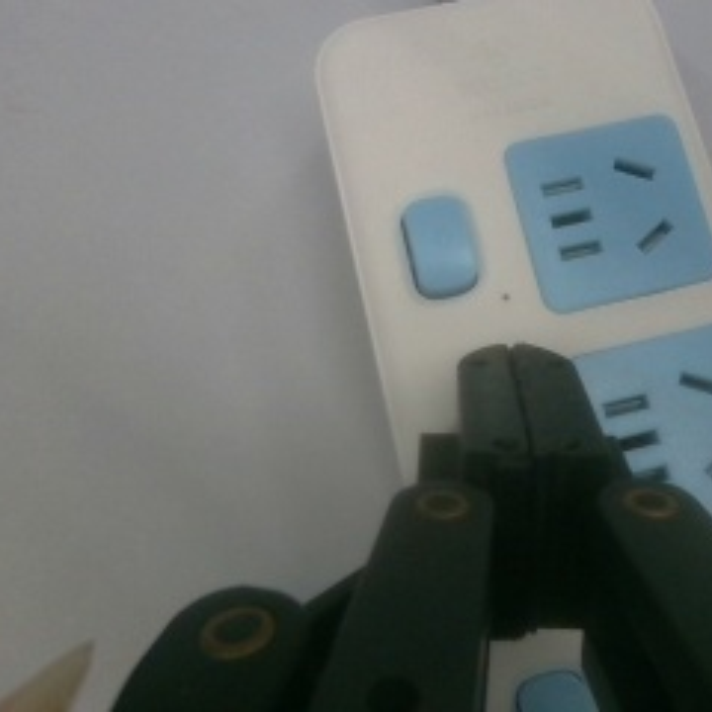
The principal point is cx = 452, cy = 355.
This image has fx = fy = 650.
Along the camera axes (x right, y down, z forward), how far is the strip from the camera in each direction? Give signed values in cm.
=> 0.8, -3.9, 12.0
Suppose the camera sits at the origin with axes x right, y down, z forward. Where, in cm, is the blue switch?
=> -0.2, -1.9, 11.5
